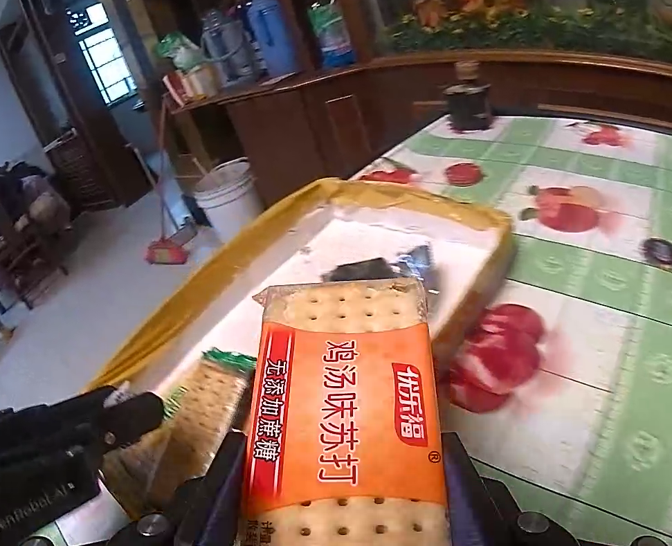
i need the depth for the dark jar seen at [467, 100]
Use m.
0.51
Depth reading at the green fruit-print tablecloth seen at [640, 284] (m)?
0.24
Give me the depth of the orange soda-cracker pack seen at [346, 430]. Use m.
0.11
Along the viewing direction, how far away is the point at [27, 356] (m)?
1.98
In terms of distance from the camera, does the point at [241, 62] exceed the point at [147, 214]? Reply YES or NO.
NO
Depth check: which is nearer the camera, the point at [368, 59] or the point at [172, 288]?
point at [368, 59]
